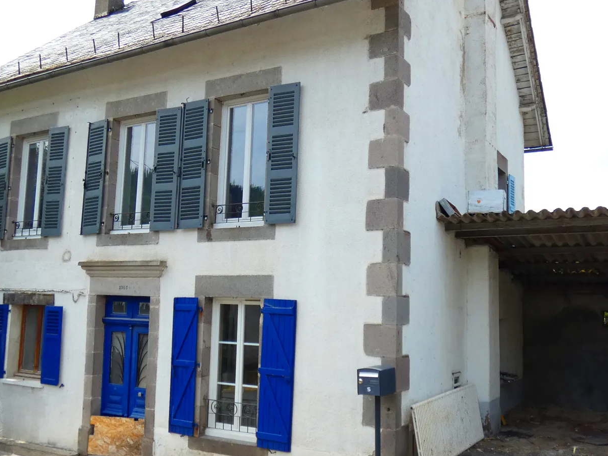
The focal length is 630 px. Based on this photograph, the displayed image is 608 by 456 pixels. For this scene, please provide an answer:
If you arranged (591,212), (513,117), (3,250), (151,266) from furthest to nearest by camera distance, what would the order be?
(513,117), (3,250), (151,266), (591,212)

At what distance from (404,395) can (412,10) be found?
14.5ft

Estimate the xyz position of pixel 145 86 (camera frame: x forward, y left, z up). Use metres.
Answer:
(8.86, 2.19, 1.96)

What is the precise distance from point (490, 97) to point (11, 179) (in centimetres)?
765

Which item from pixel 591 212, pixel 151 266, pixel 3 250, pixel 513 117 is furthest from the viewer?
pixel 513 117

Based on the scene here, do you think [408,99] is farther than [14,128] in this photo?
No

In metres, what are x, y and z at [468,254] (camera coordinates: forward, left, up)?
(8.90, -2.33, -0.38)

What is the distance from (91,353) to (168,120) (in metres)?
3.37

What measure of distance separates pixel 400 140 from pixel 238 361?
3.26 metres

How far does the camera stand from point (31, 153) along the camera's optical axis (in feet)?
34.1

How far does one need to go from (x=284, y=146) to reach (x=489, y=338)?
155 inches

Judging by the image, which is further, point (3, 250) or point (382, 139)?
point (3, 250)

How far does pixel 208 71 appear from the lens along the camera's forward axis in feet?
27.1

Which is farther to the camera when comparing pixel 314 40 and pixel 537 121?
pixel 537 121

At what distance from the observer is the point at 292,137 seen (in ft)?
24.2

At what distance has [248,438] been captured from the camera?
24.4 ft

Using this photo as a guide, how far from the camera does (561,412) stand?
11.5 metres

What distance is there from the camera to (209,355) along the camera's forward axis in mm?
7853

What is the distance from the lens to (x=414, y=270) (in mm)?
7097

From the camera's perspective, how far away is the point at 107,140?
9074 millimetres

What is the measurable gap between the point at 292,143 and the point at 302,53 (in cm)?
109

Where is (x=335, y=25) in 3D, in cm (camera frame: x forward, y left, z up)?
(732, -37, 233)

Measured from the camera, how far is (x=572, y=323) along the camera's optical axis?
1312cm
